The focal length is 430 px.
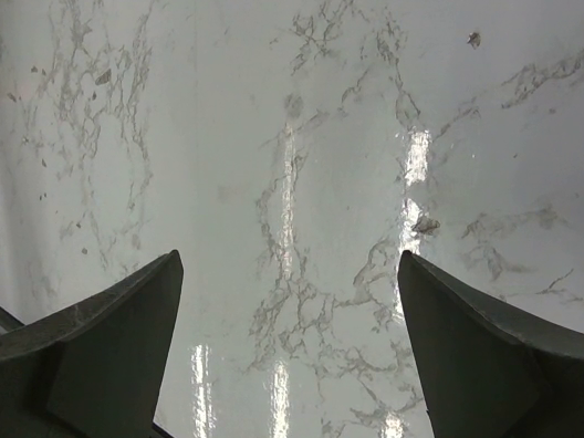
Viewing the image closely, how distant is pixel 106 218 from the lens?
379mm

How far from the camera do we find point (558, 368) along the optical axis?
6.1 centimetres

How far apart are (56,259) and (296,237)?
0.327 m

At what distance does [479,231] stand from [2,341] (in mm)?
174

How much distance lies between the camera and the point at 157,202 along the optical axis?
12.93 inches

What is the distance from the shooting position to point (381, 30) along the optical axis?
0.198 metres

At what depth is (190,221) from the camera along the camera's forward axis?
30.8 centimetres

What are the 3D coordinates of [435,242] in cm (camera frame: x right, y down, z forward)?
(6.7, 1.1, 20.1)

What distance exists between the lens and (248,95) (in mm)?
254

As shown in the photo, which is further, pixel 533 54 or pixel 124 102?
pixel 124 102

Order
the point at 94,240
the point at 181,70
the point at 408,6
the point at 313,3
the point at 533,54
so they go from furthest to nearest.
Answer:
the point at 94,240, the point at 181,70, the point at 313,3, the point at 408,6, the point at 533,54

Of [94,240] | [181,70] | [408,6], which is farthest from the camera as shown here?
[94,240]

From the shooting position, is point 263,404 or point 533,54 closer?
point 533,54

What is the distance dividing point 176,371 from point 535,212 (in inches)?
11.55

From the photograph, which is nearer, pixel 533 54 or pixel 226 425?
pixel 533 54

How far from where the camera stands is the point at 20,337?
8.1 cm

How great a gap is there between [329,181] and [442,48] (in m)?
0.085

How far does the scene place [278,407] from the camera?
0.287 m

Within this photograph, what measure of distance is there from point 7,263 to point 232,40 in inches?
18.66

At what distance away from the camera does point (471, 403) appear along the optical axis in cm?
9.1

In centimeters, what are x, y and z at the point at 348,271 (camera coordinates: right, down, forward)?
(3.1, 2.8, 23.3)

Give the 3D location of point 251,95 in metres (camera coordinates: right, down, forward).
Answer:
(-0.024, -0.073, 0.253)

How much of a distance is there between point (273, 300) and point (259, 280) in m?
0.016
